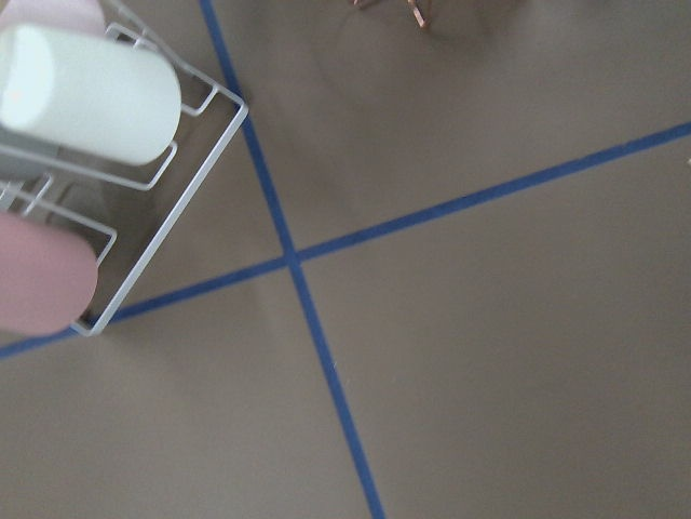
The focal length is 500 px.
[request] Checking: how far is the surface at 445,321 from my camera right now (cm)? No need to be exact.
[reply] 38 cm.
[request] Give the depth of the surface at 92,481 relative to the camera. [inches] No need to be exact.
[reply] I'd estimate 16 in.
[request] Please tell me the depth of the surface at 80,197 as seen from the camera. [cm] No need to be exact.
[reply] 41 cm.
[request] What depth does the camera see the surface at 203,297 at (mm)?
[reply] I'd say 399 mm.
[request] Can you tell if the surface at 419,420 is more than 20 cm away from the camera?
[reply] yes
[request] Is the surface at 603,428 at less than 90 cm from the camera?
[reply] yes
